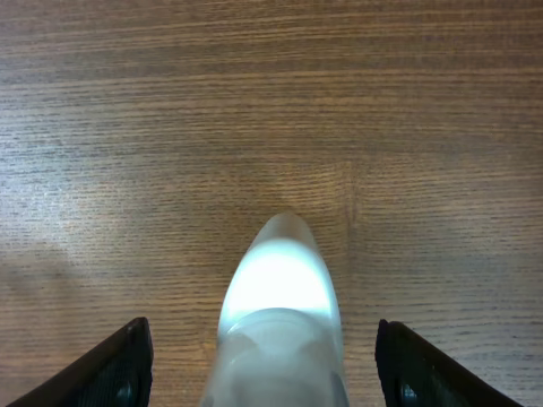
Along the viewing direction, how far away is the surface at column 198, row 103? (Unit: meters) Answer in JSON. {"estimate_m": 0.184}
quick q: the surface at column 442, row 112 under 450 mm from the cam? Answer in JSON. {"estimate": true}
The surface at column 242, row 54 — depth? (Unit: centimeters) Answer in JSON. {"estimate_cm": 18.2}
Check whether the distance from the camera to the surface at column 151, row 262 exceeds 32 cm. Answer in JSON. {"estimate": false}
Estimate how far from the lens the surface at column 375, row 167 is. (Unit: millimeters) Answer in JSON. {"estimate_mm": 182}
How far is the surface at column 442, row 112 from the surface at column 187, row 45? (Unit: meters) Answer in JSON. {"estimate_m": 0.131}
